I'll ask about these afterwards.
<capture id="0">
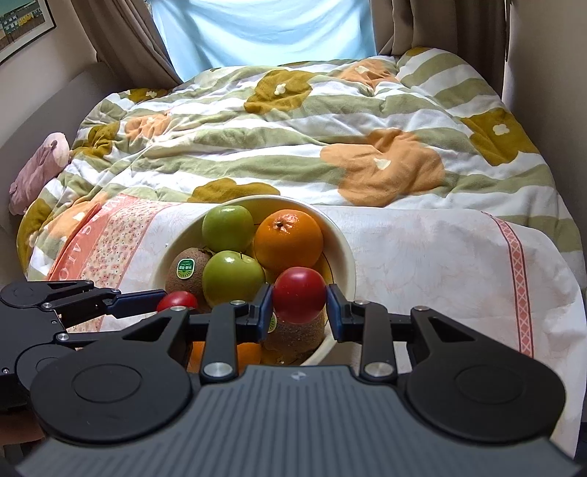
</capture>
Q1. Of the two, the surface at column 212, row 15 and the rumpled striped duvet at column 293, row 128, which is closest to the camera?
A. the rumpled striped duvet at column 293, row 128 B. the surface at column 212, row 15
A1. A. the rumpled striped duvet at column 293, row 128

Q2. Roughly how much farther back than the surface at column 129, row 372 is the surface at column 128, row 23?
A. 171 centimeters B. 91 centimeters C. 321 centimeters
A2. B. 91 centimeters

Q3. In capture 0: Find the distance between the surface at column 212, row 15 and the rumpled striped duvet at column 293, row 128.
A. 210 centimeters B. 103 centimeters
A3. B. 103 centimeters

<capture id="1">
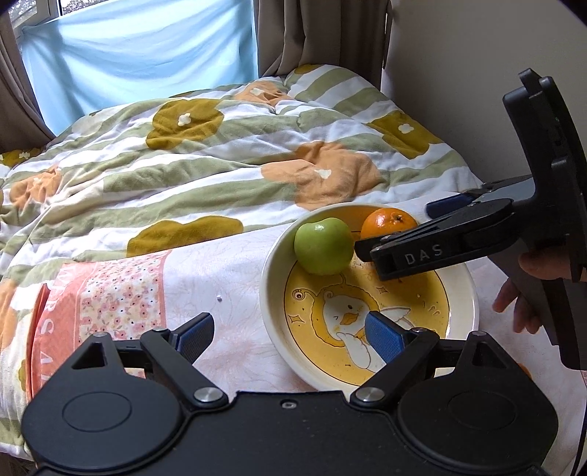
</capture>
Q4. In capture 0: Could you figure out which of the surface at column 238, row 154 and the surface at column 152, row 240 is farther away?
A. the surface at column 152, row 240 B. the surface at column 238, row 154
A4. B. the surface at column 238, row 154

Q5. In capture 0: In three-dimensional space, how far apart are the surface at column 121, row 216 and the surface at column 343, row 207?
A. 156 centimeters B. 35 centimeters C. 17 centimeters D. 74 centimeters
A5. B. 35 centimeters

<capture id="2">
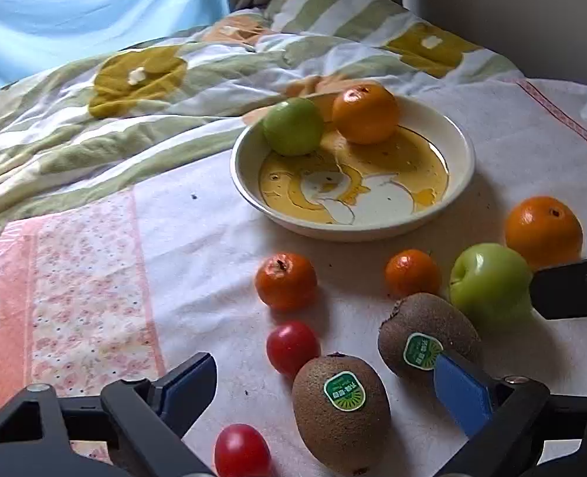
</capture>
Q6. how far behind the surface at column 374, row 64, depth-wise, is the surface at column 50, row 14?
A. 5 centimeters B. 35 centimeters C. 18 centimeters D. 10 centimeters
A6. B. 35 centimeters

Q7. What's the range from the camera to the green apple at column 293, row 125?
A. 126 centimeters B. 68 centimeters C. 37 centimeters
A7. C. 37 centimeters

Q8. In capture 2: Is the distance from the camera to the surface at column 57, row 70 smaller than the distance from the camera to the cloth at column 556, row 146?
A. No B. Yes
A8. A. No

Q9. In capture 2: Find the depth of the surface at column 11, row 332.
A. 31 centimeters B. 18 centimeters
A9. A. 31 centimeters

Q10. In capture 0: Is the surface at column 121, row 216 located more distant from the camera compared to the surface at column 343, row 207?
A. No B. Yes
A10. B. Yes

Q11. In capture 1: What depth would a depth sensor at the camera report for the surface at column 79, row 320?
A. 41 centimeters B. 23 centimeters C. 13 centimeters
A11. B. 23 centimeters

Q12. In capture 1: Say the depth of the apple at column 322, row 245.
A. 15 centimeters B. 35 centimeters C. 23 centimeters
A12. C. 23 centimeters

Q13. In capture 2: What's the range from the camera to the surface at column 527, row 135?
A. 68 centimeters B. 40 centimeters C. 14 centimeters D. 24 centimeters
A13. B. 40 centimeters

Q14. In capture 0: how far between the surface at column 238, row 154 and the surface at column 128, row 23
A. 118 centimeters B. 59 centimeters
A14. A. 118 centimeters

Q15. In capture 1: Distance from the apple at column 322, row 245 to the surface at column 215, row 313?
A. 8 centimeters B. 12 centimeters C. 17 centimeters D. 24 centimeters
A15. B. 12 centimeters

